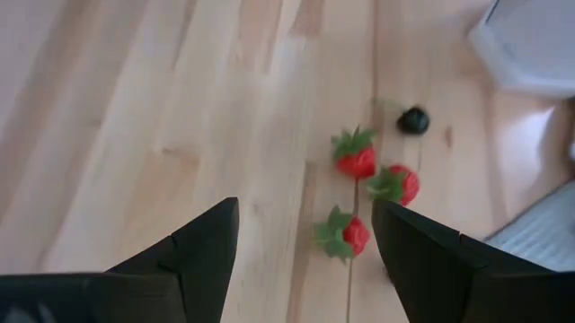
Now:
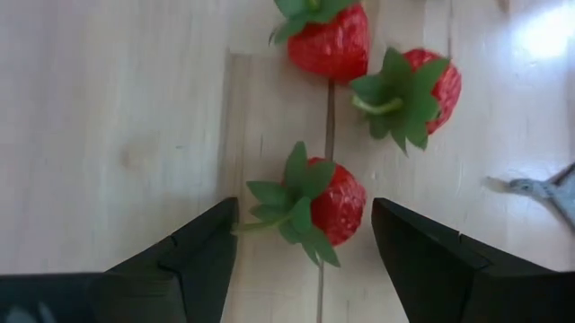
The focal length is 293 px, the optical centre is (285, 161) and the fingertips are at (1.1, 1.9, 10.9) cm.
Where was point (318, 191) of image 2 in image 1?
[345, 226]
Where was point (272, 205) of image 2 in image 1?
[327, 232]
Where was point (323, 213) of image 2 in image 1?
[348, 235]
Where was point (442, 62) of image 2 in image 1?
[407, 173]
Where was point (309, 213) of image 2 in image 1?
[341, 235]
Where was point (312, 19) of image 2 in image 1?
[348, 152]
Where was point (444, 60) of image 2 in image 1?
[409, 172]
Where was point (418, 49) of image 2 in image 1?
[397, 166]
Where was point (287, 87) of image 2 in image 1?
[335, 179]
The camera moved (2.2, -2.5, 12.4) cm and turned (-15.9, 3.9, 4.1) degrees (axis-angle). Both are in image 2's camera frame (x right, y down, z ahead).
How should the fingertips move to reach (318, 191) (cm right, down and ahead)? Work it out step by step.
In image 1: (345, 226)
Lens distortion: small
Without the rotation = (345, 226) rotated by (15.9, -3.9, -4.1) degrees = (325, 140)
Shift in y = 140 - 191 = -51 px
Pixels from centre = 140 - 161 = -21 px
Depth = (focal length × move down - pixels from centre × move ahead) / shift = (293 × (-2.5) - (-21) × 12.4) / (-51) = (-732.5 - (-260.4)) / (-51) = -472.1 / (-51) = 9.3 cm
Right of the camera = (x - centre x) × depth / focal length = (318 - 285) × 9.3 / 293 = 1.0 cm
Down from the camera = (y - centre y) × depth / focal length = (191 - 161) × 9.3 / 293 = 1.0 cm
Offset = (right, down, depth) - fingertips = (1.0, 1.0, 9.3) - (1.1, 1.9, 10.9) = (-0.1, -0.9, -1.6) cm
If I closed now, would that point be between the fingertips? maybe
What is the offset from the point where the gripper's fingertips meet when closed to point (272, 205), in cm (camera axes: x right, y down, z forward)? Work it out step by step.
In image 1: (327, 232)
Lens distortion: small
Without the rotation = (327, 232) rotated by (15.9, -3.9, -4.1) degrees = (308, 147)
Shift in y = 147 - 205 = -58 px
Pixels from centre = 147 - 161 = -14 px
Depth = (focal length × move down - pixels from centre × move ahead) / shift = (293 × (-2.5) - (-14) × 12.4) / (-58) = (-732.5 - (-173.6)) / (-58) = -558.9 / (-58) = 9.6 cm
Right of the camera = (x - centre x) × depth / focal length = (272 - 285) × 9.6 / 293 = -0.4 cm
Down from the camera = (y - centre y) × depth / focal length = (205 - 161) × 9.6 / 293 = 1.4 cm
Offset = (right, down, depth) - fingertips = (-0.4, 1.4, 9.6) - (1.1, 1.9, 10.9) = (-1.5, -0.5, -1.3) cm
If I closed now, would that point be between the fingertips? yes
